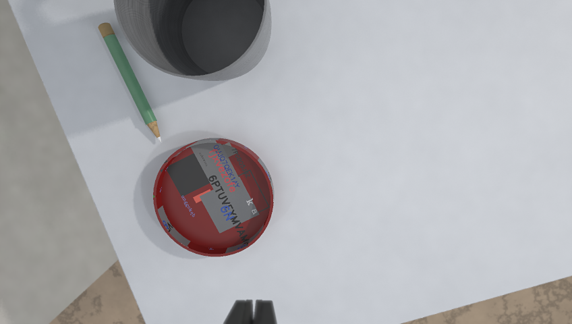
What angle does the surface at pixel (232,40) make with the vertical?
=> 90 deg.
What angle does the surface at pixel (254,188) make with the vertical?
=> 90 deg.
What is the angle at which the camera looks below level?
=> 80 deg.
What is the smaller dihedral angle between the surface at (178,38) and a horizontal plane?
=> 83 deg.
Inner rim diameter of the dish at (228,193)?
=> 100 millimeters.
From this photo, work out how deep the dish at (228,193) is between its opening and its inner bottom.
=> 13 millimeters.
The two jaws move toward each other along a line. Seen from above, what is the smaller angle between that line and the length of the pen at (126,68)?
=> 66 deg.
